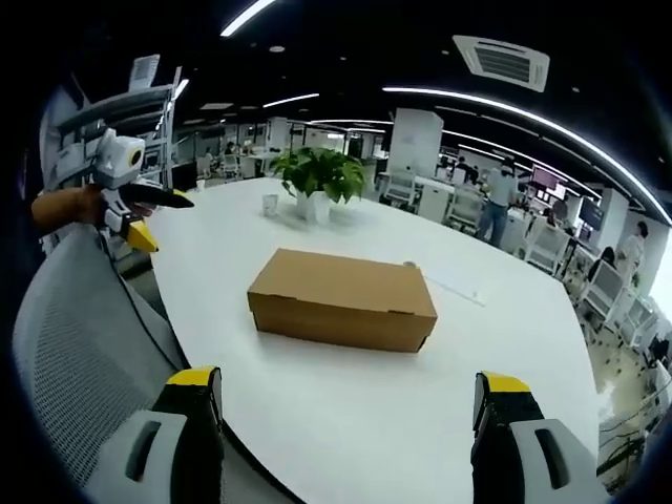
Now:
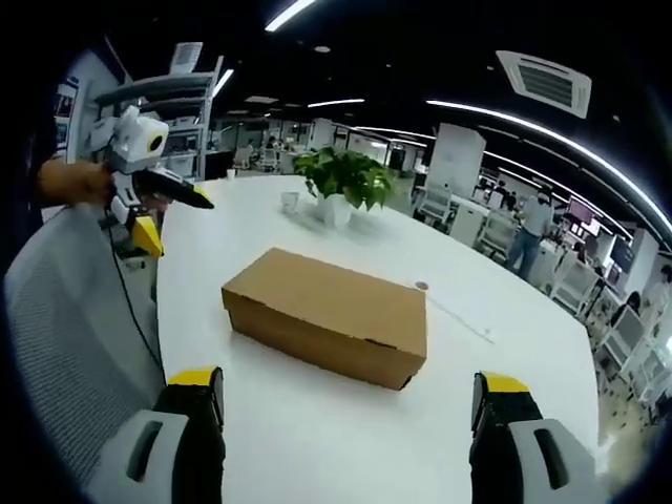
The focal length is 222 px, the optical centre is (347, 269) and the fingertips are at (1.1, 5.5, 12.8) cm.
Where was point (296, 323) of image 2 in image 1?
[325, 310]
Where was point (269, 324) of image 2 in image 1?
[299, 317]
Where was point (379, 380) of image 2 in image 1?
[397, 347]
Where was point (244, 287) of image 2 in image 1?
[268, 287]
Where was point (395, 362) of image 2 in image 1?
[412, 328]
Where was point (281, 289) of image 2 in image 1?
[303, 283]
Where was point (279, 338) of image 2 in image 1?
[307, 327]
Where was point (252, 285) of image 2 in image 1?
[274, 284]
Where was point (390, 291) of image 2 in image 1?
[391, 271]
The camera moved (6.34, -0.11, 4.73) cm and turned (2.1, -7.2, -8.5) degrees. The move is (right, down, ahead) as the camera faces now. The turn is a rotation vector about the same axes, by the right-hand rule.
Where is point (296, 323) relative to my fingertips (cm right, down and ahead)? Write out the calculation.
In image 1: (325, 310)
Lens distortion: small
Without the rotation = (325, 310) rotated by (-2.1, 7.2, 8.5) degrees = (346, 317)
Parallax in x = 346 − 296 = 50 px
Pixels from centre = 346 − 347 = -1 px
Depth = (focal length × move right − pixels from centre × move ahead) / parallax = (222 × 6.34 − (-1) × 4.73) / 50 = (1407.48 − (-4.73)) / 50 = 1412.21 / 50 = 28.2 cm
Right of the camera ≈ -6.7 cm
Down from the camera ≈ 7.2 cm
Offset = (right, down, depth) − fingertips = (-6.7, 7.2, 28.2) − (1.1, 5.5, 12.8) = (-7.8, 1.7, 15.4) cm
If I closed now, would that point be between the fingertips? no
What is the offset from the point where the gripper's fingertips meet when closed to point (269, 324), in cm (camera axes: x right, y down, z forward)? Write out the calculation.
In image 1: (299, 317)
Lens distortion: too large to triangulate
Depth by eye ≈ 29.2 cm
Right of the camera ≈ -10.9 cm
Down from the camera ≈ 7.8 cm
Offset = (right, down, depth) − fingertips = (-10.9, 7.8, 29.2) − (1.1, 5.5, 12.8) = (-12.0, 2.3, 16.4) cm
If I closed now, would that point be between the fingertips? no
